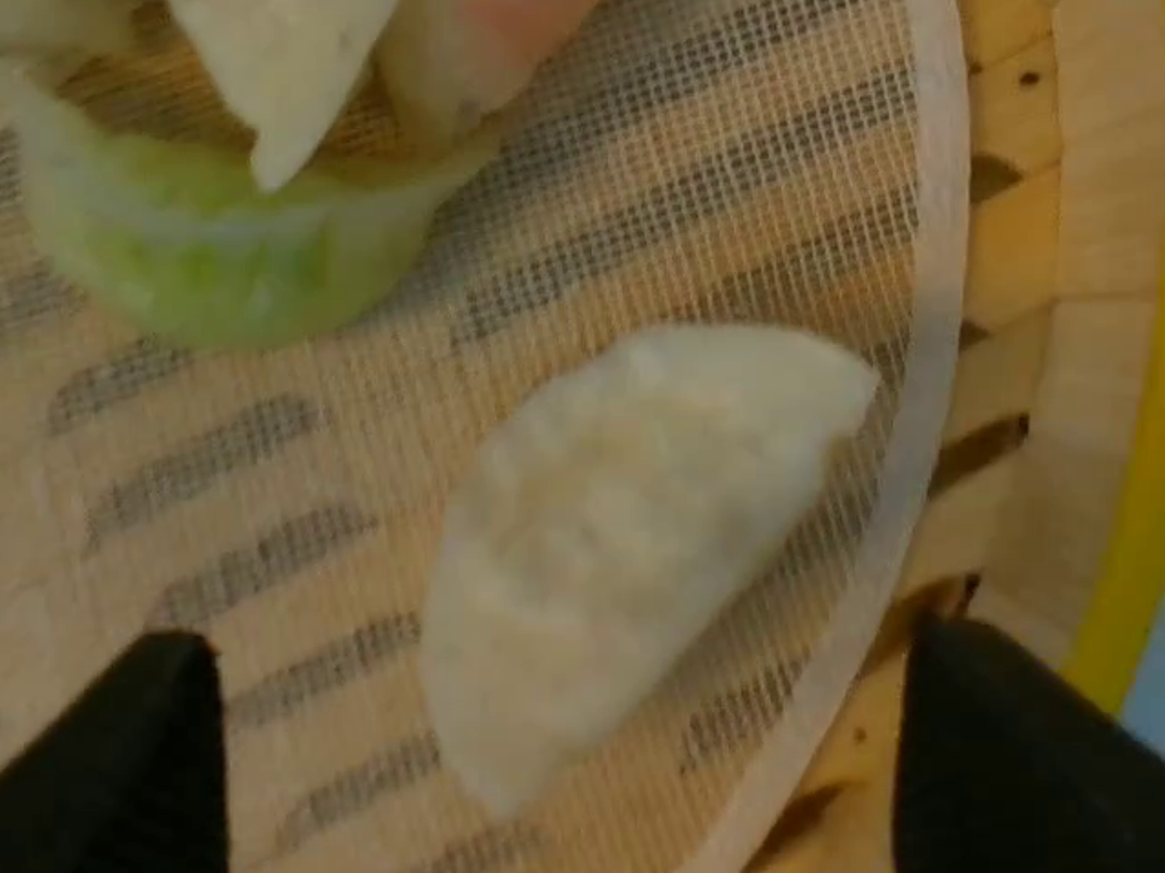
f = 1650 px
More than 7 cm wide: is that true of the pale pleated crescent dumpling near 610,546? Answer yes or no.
No
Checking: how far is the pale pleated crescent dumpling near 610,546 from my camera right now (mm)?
Depth: 193 mm.
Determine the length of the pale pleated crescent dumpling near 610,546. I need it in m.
0.063 m or so.
